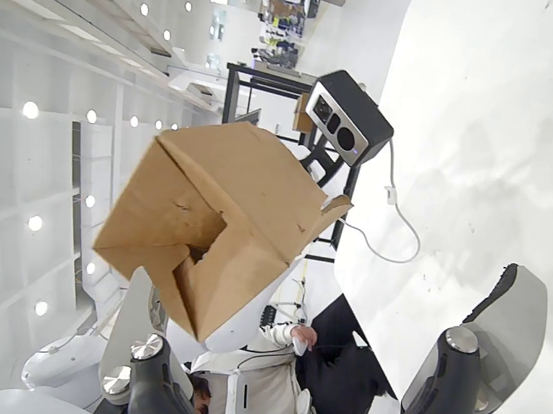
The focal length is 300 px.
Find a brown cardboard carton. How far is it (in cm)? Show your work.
Location: (217, 209)
Opposite edges: (143, 156), (278, 275)
Span in pixels = √((278 − 143)² + (275 − 156)²) = 180 px
Physical span ≈ 7.7 cm
Depth = focal length × physical span / span in pixels = 300 × 7.7 / 180 = 12.8 cm
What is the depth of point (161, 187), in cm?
13.7
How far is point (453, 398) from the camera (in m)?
0.064
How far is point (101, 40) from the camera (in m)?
3.641
